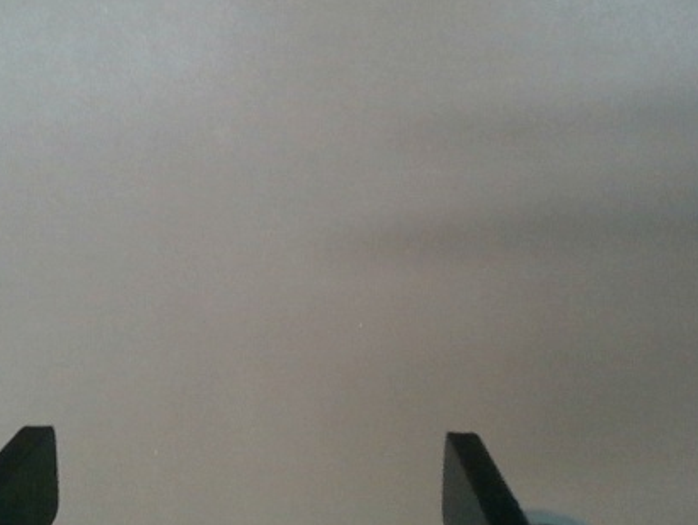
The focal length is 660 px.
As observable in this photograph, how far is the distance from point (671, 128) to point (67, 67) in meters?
0.503

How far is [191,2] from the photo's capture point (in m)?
0.511

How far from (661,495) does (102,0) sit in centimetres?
66.4

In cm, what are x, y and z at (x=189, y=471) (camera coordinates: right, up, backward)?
(-15.2, -19.7, -62.2)

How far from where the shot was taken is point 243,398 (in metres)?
0.604

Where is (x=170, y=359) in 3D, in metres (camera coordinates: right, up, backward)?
(-0.162, -0.087, -0.591)

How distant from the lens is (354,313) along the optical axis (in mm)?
588

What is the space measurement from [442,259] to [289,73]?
0.670 feet

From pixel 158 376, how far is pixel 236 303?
10.2cm

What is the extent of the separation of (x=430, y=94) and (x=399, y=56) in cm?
4.0

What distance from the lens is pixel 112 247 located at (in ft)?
1.841

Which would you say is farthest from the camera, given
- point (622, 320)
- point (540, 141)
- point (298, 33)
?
point (622, 320)

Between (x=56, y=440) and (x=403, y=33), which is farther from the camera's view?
(x=56, y=440)

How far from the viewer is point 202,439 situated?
61.3 cm

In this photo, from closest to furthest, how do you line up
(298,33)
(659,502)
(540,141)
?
(298,33) → (540,141) → (659,502)

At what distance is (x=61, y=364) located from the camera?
587 mm

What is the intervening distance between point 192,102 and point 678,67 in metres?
0.397

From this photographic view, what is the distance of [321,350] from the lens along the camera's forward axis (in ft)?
1.954

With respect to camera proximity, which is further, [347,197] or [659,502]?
[659,502]

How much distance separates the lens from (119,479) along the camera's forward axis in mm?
621

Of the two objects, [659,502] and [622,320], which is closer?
[622,320]

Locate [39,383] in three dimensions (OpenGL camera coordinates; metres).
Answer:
(-0.286, -0.112, -0.591)

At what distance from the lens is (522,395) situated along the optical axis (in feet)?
2.021
